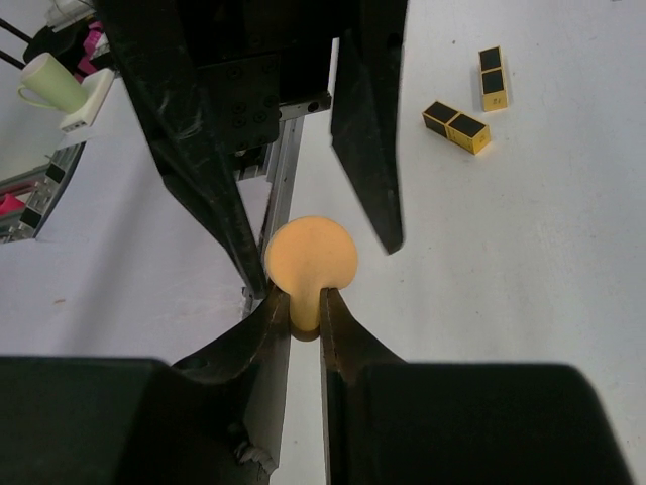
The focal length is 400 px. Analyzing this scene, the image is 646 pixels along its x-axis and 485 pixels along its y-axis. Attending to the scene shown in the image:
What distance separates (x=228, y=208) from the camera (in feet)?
0.456

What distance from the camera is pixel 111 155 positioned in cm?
74.9

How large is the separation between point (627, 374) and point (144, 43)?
0.331m

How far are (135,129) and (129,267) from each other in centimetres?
34.0

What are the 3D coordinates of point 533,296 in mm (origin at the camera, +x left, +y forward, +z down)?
(-167, 312, 38)

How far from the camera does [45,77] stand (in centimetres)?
77.9

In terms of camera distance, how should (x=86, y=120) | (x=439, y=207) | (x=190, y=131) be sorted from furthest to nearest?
(x=86, y=120)
(x=439, y=207)
(x=190, y=131)

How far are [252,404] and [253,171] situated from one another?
50.0cm

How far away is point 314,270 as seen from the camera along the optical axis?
0.131 metres

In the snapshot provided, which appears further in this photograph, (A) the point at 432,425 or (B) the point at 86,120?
(B) the point at 86,120

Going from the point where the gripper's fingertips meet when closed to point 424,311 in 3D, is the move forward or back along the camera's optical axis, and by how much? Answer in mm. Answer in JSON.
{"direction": "forward", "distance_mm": 194}

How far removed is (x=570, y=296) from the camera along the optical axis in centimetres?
30.1

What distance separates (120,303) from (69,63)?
4.540ft

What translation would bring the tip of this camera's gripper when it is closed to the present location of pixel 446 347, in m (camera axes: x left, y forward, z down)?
(-0.107, 0.172, 0.064)

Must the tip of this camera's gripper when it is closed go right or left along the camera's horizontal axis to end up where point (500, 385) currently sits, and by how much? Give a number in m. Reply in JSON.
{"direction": "right", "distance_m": 0.021}

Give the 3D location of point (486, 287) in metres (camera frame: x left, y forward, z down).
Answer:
(-0.137, 0.332, 0.033)

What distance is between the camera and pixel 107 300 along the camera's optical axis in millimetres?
537

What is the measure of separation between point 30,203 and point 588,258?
2.943 feet

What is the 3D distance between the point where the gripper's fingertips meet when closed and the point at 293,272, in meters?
0.022

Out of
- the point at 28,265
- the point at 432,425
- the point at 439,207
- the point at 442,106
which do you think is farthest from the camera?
the point at 28,265

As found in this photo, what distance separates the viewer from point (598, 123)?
362mm

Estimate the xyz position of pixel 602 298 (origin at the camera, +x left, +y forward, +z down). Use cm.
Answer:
(-20.8, 29.2, 3.7)

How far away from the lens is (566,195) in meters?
0.341

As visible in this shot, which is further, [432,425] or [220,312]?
[220,312]

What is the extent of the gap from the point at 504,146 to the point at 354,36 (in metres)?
0.305

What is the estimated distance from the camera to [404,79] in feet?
1.657

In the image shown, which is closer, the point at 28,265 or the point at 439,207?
the point at 439,207
